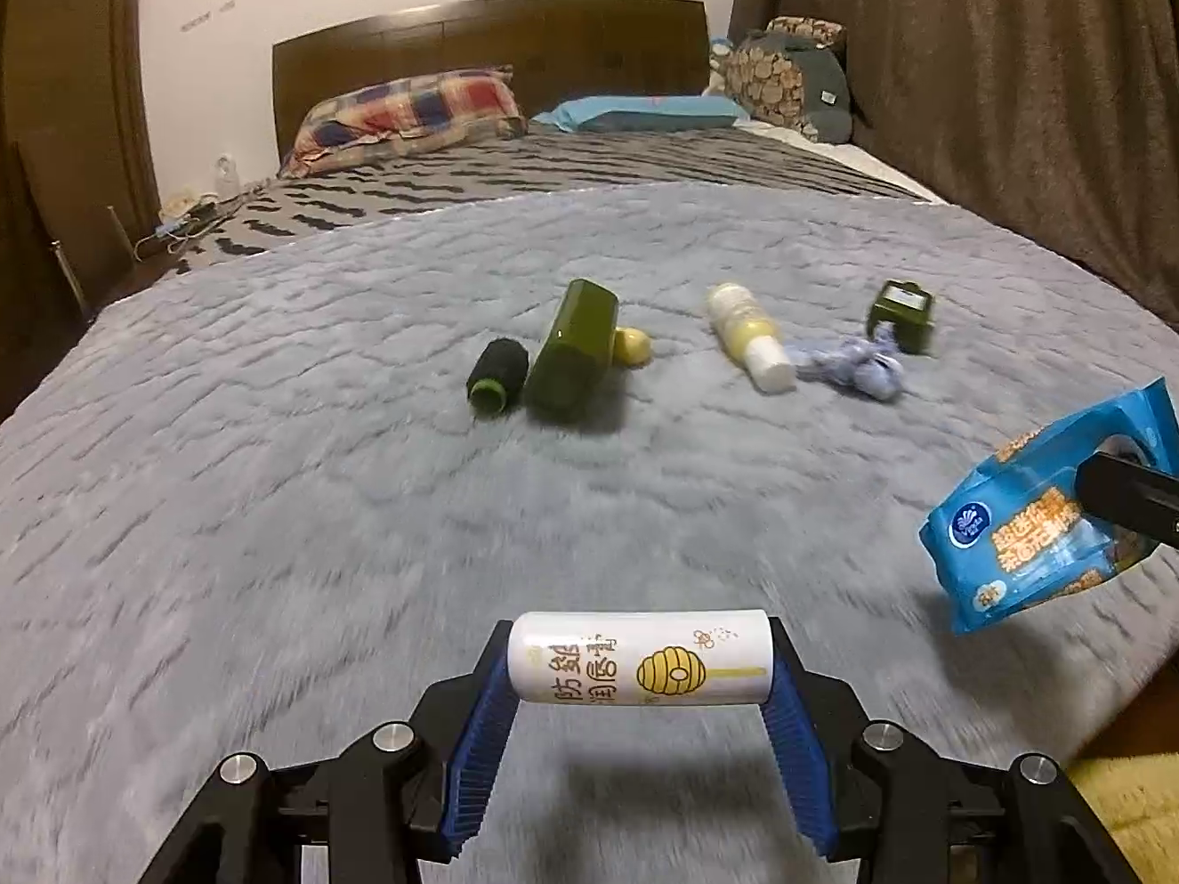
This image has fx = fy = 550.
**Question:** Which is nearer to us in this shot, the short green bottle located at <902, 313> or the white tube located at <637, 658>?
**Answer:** The white tube is closer to the camera.

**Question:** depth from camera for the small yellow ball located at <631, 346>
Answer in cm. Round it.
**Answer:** 31 centimetres from the camera.

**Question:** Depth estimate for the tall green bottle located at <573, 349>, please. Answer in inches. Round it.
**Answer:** Depth: 10 inches.

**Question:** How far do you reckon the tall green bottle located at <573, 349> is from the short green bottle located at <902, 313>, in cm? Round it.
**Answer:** Somewhere around 22 centimetres.

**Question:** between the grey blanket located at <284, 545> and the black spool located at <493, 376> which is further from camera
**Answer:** I think the black spool.

